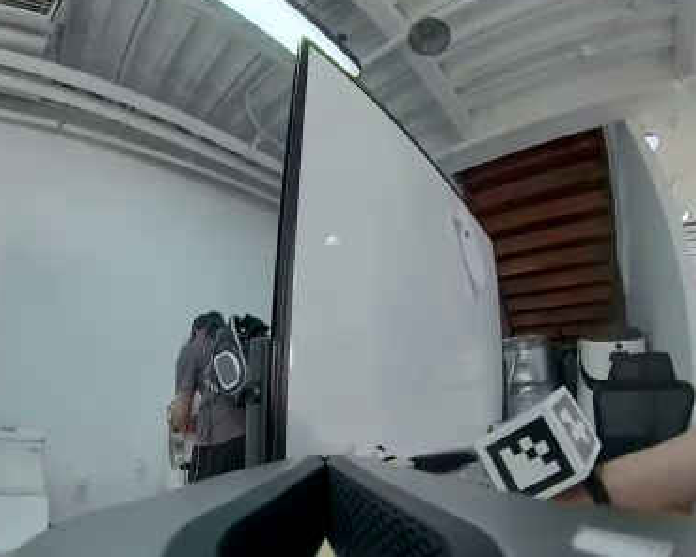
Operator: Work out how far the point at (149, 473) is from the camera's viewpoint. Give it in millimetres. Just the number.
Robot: 1287
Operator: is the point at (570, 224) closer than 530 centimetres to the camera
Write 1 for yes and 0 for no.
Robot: 1
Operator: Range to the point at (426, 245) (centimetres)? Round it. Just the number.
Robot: 66
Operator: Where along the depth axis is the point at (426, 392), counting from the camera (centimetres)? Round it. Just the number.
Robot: 55
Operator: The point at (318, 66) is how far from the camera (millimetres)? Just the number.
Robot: 469
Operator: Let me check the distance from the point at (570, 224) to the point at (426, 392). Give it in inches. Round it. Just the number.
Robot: 104
